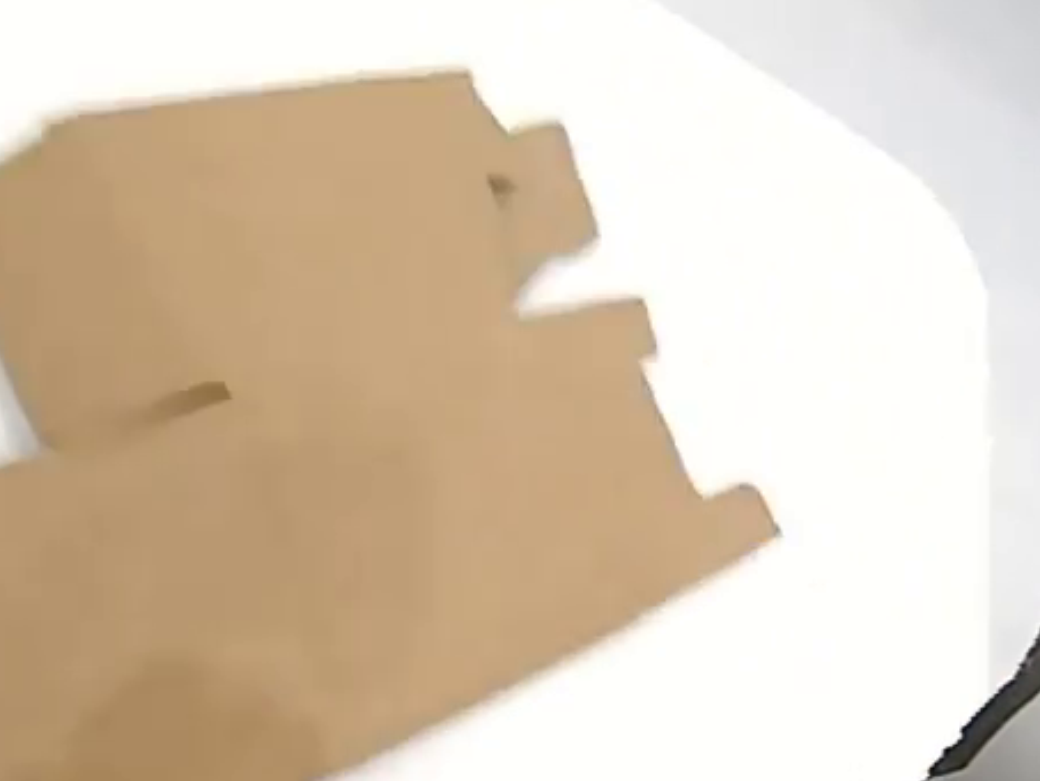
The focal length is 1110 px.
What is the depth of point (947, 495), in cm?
33.2
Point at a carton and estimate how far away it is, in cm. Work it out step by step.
Location: (258, 478)
Edges: (14, 152), (353, 765)
Size in the image = sqrt((353 - 14)^2 + (765 - 152)^2) = 700 px
Actual size: about 15.4 cm
Distance from the camera = focal length * actual size / size in the image = 1110 * 15.4 / 700 = 24.4 cm
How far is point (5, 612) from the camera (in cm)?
21.0
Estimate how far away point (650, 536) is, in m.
0.281
